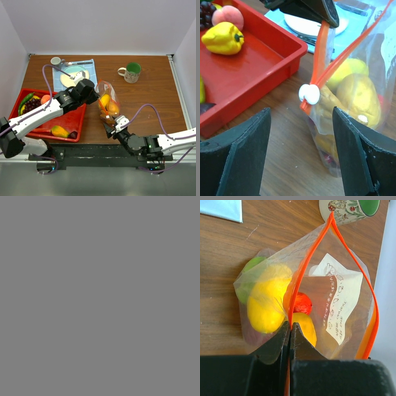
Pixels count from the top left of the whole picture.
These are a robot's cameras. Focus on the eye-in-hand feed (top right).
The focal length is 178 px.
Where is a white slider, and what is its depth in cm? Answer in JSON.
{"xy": [309, 94], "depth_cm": 13.1}
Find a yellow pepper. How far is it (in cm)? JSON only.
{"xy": [222, 38], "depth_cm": 41.2}
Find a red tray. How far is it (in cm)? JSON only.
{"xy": [256, 86], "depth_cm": 33.2}
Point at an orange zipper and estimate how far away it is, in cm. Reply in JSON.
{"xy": [319, 54], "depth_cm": 18.7}
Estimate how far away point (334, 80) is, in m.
0.254
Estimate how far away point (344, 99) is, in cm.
22.8
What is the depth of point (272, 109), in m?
0.382
